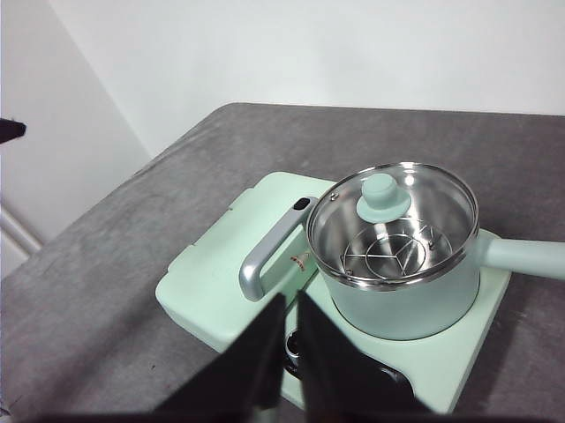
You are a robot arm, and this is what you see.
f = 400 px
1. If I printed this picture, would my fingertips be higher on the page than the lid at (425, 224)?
no
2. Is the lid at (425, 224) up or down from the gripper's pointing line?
down
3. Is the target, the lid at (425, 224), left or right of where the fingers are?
right
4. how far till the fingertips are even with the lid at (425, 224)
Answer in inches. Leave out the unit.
10.8
